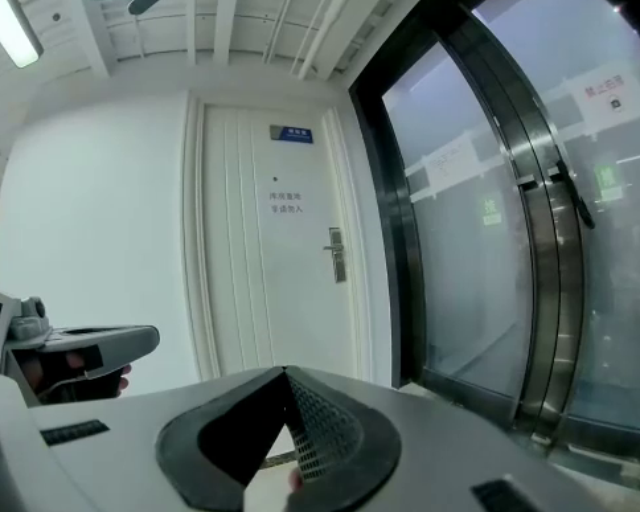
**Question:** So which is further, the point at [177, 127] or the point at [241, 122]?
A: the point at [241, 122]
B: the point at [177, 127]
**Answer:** A

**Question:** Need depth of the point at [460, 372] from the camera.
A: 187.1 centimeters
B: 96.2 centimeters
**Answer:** B

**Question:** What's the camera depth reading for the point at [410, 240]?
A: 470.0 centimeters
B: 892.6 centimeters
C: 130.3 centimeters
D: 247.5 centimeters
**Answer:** C

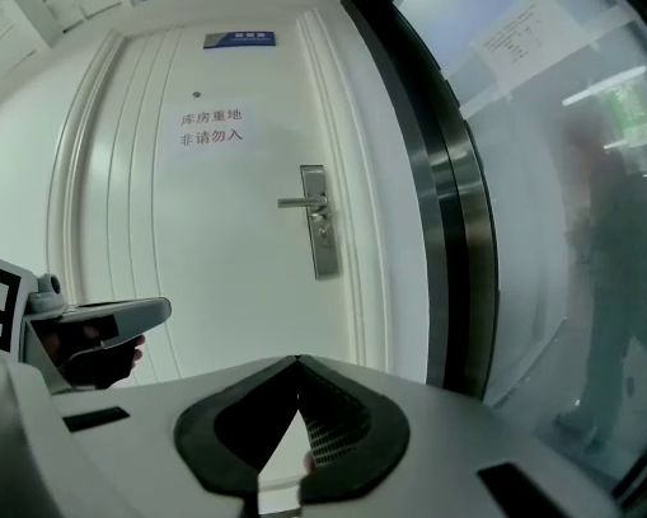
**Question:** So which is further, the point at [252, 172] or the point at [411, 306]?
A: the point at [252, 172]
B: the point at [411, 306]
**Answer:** B

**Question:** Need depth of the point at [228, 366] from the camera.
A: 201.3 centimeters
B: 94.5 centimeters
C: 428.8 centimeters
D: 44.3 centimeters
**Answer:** D

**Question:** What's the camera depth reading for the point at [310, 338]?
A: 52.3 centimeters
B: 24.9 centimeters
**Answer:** A

